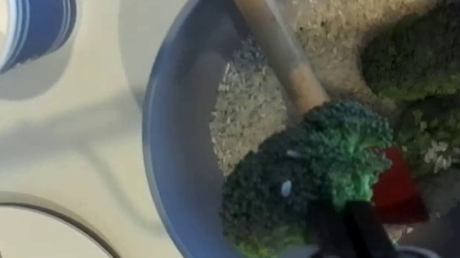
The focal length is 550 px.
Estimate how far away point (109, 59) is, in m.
0.37
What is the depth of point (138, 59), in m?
0.36
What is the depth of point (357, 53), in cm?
33.1
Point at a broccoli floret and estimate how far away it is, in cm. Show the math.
Location: (418, 54)
Edge pixels: (404, 18), (438, 95)
Apparent size = sqrt((438 - 404)^2 + (95 - 18)^2) = 84 px
Real size ≈ 4.8 cm
Distance = focal length * real size / apparent size = 550 * 4.8 / 84 = 31.4 cm
